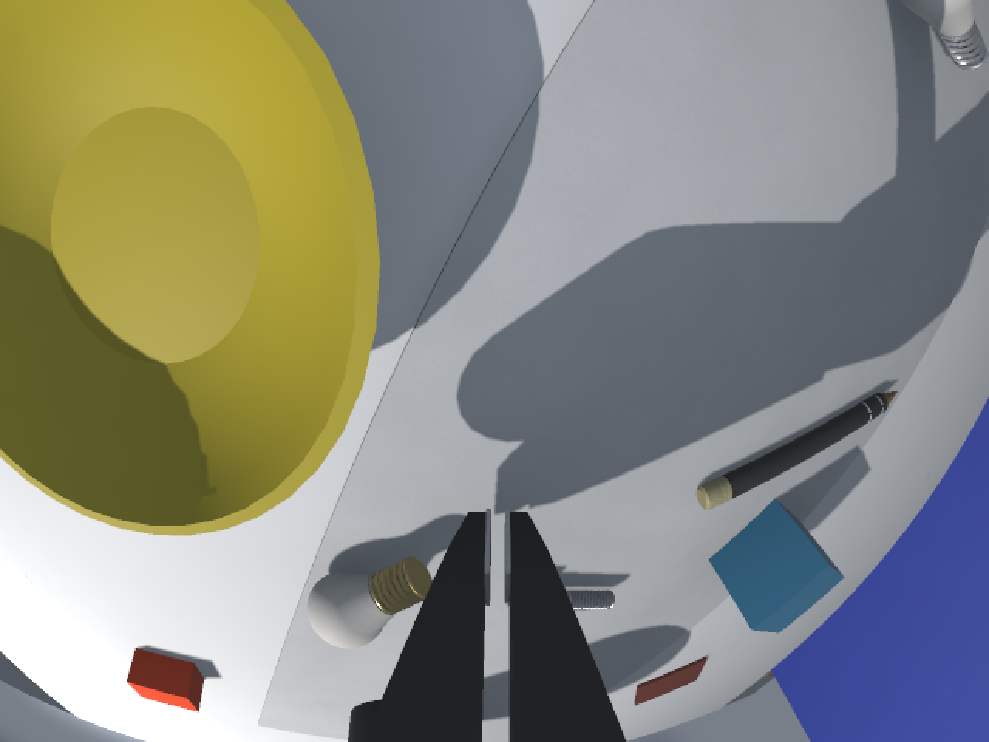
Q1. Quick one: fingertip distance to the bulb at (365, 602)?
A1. 4.4 centimeters

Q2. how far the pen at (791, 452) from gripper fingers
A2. 10.9 centimeters

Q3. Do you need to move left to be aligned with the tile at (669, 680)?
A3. no

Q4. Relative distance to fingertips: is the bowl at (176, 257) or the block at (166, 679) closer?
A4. the bowl

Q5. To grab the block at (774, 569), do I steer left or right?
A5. right

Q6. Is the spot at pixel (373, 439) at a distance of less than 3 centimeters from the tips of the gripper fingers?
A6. no

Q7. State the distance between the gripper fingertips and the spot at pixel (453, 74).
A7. 10.9 centimeters

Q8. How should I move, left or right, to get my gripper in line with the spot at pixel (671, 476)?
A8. right

